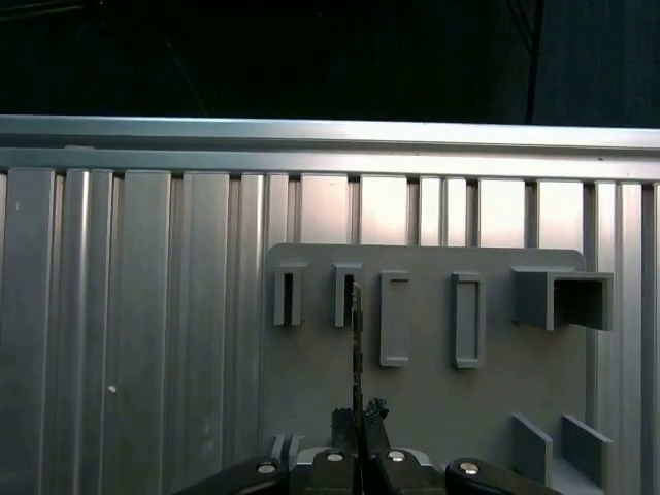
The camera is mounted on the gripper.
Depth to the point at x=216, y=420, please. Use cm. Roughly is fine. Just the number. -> 27
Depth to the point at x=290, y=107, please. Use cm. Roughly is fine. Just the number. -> 106
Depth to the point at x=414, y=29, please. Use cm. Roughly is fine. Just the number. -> 107
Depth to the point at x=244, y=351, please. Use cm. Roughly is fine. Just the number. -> 27
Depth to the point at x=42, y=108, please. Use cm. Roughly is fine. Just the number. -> 108
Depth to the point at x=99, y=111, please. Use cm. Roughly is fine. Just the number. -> 108
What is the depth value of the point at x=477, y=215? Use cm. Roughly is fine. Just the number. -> 27
